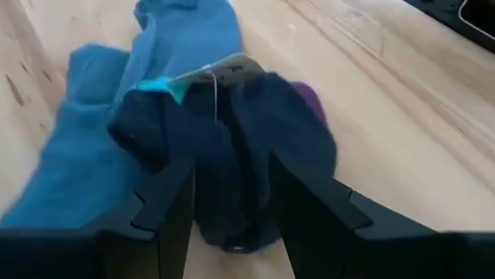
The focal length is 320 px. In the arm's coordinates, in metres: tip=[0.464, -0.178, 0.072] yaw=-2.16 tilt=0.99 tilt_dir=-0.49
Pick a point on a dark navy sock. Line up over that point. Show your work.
Dark navy sock: at (234, 156)
Spot straight below the gripper: (239, 178)
Error right in the picture ≈ 0.000 m
Error up in the picture ≈ 0.007 m
Picture right, in the arm's axes = (cos(yaw), sin(yaw)) = (cos(-2.16), sin(-2.16)) = (-0.556, -0.831)
Picture up, in the arm's axes = (-sin(yaw), cos(yaw)) = (0.831, -0.556)
Move = error right × picture right + error up × picture up = 0.000 × (-0.556, -0.831) + 0.007 × (0.831, -0.556) = (0.006, -0.004) m
Goal = tip + move = (0.464, -0.178) + (0.006, -0.004) = (0.470, -0.182) m
Length of the move = √(0.006² + (-0.004)²) = 0.007 m
Already lined up (within 0.02 m)? 0.007 < 0.02, so yes
